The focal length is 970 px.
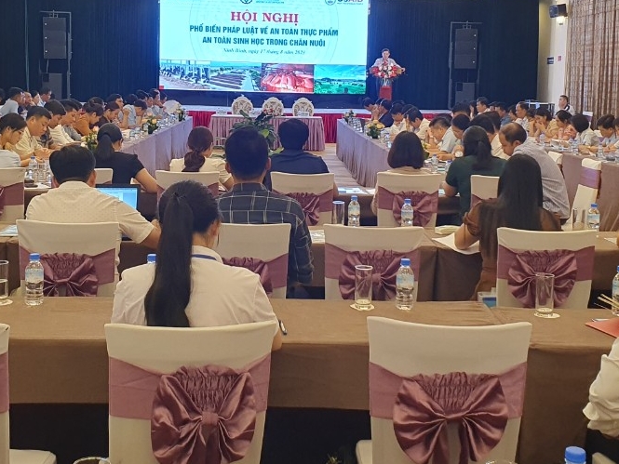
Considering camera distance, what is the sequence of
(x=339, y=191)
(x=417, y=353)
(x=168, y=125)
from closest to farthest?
(x=417, y=353) → (x=339, y=191) → (x=168, y=125)

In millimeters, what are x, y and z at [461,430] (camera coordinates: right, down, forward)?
(352, 459, 2241)

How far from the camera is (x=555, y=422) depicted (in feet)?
8.87

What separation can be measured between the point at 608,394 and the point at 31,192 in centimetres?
468

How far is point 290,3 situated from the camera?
17590 millimetres

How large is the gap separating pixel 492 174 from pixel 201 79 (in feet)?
40.2

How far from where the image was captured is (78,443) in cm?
324

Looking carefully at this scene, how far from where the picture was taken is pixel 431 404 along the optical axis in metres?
2.22

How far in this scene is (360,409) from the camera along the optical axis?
276 cm

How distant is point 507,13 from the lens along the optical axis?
19.1 m

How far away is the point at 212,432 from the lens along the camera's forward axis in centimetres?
220

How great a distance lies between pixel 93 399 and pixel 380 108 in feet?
39.5

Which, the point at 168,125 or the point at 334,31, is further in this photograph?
the point at 334,31

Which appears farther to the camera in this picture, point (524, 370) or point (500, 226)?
point (500, 226)

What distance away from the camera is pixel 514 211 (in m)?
3.97

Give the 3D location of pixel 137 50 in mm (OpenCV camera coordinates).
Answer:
(-3428, -3616, 19282)

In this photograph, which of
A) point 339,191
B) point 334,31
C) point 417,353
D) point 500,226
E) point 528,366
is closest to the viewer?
point 417,353

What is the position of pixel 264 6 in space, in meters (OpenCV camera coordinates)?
(-0.81, -4.11, 17.58)

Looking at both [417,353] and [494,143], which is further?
[494,143]

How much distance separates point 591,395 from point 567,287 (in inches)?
66.8

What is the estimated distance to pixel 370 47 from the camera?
63.8 ft

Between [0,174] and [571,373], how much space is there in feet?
12.8

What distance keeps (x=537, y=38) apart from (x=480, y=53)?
3.78 ft
